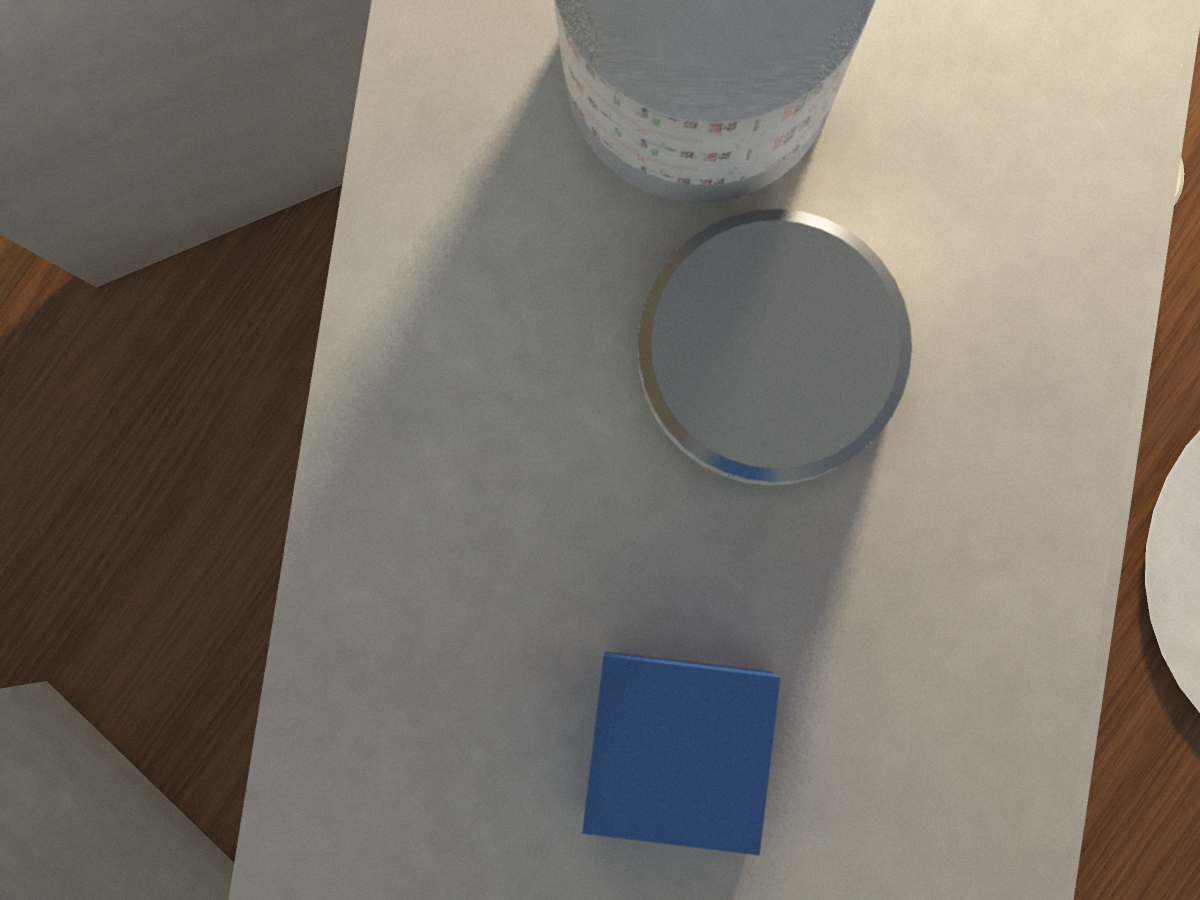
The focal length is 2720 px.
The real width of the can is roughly 84 millimeters.
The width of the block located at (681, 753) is 53 millimeters.
